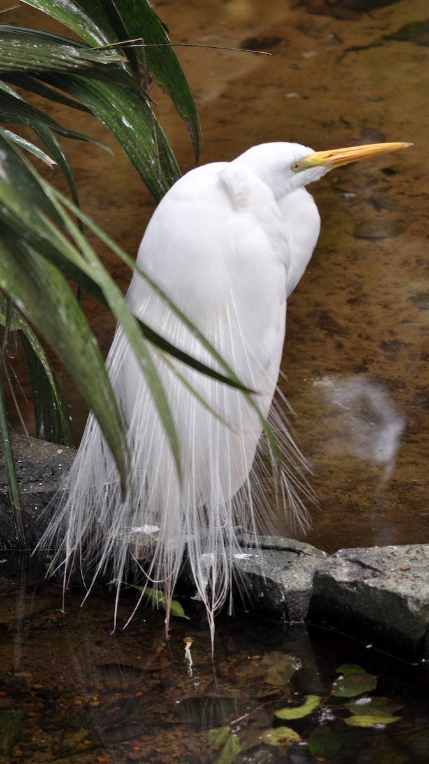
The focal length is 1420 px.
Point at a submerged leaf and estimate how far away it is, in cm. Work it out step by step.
Position in the image: (370, 721)
Edges: (343, 721), (400, 719)
Apparent size = sqrt((400 - 343)^2 + (721 - 719)^2) = 57 px
Physical size ≈ 6.0 cm
Distance = focal length * physical size / apparent size = 1420 * 6.0 / 57 = 149.5 cm
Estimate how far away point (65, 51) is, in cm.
145.8
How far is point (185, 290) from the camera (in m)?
1.666
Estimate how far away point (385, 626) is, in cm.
158.9
